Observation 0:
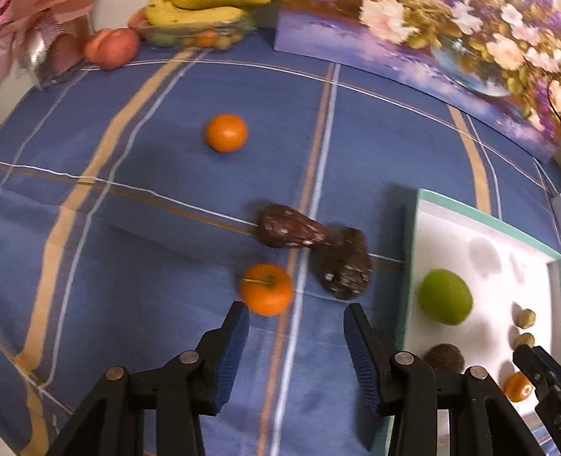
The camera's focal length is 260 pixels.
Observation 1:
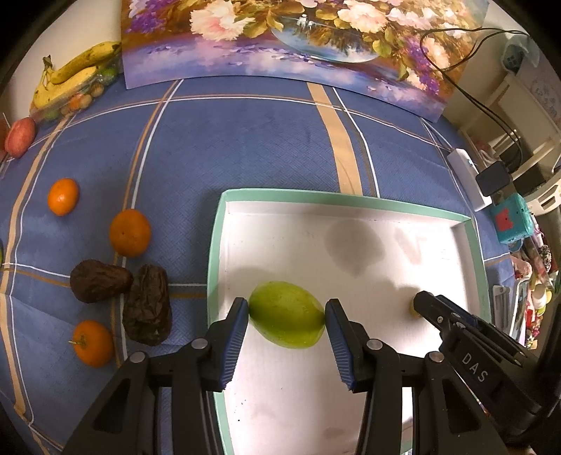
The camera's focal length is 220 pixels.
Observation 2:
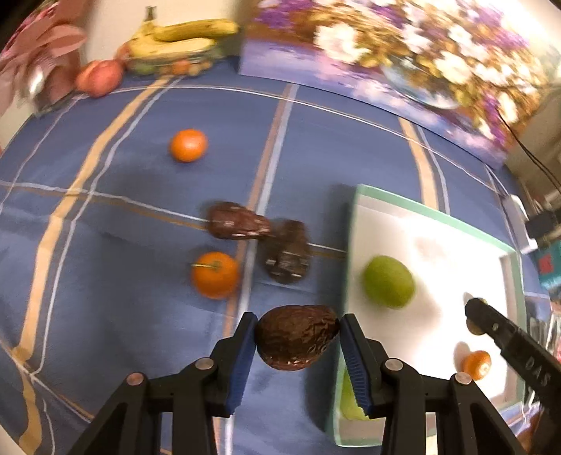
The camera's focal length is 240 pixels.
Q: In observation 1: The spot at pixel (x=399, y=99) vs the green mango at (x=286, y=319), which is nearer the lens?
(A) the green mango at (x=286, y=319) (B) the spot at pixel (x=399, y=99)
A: (A)
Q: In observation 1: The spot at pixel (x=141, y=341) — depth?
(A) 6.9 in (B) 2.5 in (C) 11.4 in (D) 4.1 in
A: (D)
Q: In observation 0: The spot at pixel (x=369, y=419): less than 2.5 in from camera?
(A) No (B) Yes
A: (A)
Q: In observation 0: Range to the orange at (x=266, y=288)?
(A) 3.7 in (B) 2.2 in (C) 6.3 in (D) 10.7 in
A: (C)
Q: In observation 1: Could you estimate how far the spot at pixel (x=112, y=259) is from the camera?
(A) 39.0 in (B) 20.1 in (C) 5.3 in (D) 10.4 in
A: (C)
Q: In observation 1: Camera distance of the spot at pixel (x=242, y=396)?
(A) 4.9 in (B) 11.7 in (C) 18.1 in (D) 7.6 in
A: (A)
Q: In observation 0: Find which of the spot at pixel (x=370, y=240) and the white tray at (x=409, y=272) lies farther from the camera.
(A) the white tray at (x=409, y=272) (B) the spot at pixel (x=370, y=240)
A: (B)
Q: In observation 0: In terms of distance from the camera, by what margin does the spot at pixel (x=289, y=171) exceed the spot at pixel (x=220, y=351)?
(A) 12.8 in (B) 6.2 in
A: (B)
